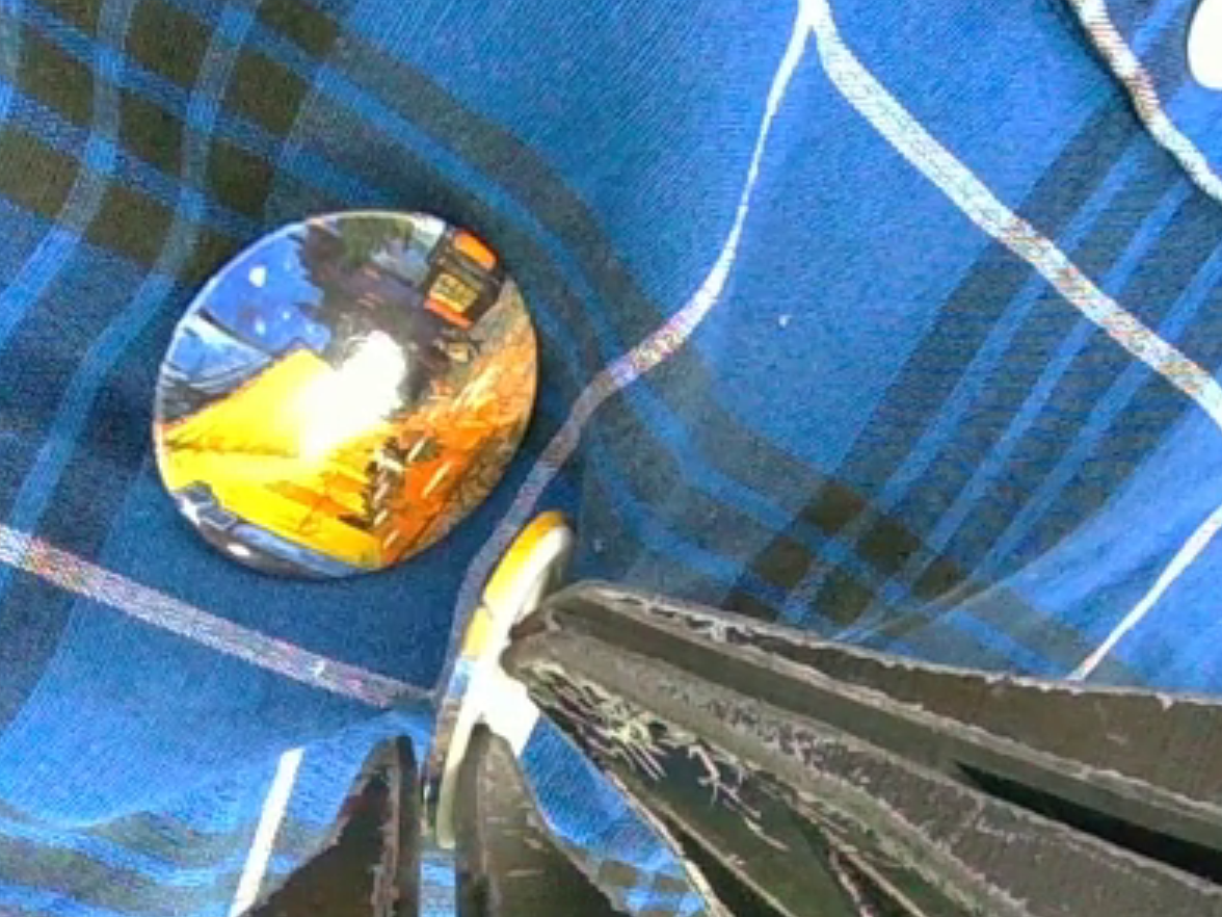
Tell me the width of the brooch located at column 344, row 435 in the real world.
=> About 4.2 cm.
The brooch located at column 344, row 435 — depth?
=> About 13.0 cm.
